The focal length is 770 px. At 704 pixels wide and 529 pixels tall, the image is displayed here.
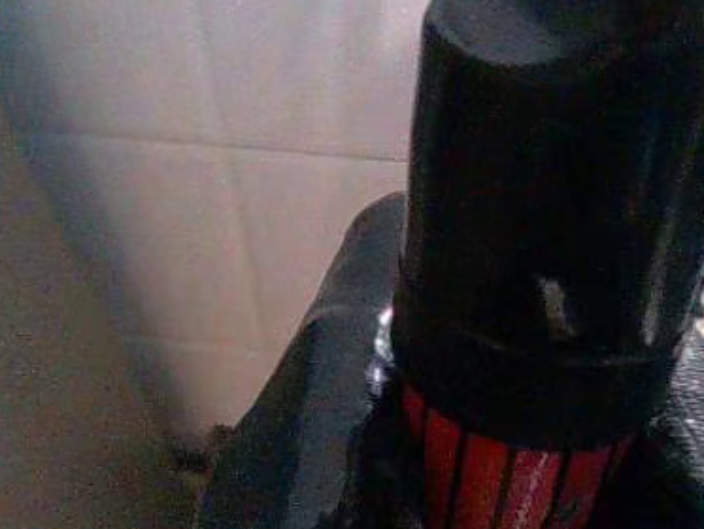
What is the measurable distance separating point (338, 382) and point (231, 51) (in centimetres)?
45.0

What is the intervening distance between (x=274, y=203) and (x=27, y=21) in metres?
0.195

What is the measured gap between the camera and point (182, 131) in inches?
21.33

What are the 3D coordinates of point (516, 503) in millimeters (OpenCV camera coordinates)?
(14, 20, 64)

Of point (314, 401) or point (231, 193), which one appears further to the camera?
point (231, 193)

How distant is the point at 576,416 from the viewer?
0.060 meters

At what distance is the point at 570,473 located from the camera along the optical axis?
63mm

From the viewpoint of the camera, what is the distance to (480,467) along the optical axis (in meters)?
0.063

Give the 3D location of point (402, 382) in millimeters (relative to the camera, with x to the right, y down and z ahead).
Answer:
(4, 10, 66)

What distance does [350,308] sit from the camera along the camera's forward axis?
7.2 centimetres

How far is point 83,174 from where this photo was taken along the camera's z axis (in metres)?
0.595

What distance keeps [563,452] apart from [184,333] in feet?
2.234

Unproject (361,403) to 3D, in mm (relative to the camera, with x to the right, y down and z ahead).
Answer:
(1, 11, 62)

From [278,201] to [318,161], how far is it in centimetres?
5.3

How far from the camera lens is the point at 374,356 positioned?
6.6cm

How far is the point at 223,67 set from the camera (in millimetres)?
495

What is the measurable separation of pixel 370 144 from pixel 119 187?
0.206 m

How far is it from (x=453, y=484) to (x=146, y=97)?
1.646 ft

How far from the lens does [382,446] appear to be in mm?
61
